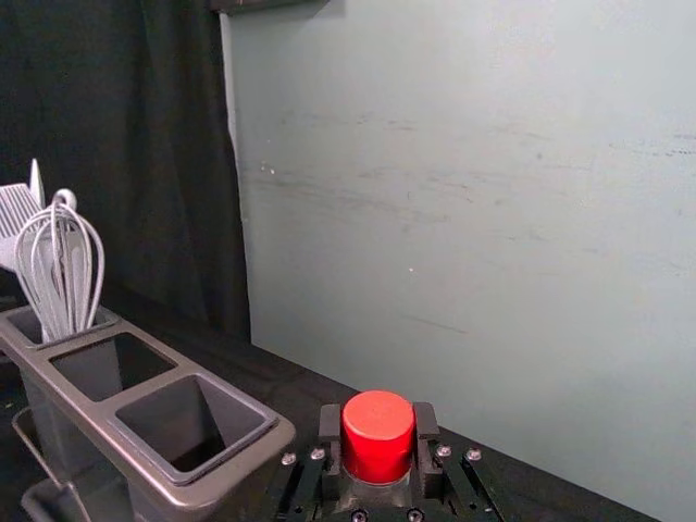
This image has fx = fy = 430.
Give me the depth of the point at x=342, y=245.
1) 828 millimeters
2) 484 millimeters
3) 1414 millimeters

1

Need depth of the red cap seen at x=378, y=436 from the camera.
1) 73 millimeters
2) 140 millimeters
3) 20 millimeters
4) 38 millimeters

2

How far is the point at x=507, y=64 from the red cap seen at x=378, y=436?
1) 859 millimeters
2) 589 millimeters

2

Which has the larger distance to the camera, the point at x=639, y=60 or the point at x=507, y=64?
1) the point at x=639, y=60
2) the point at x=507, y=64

2

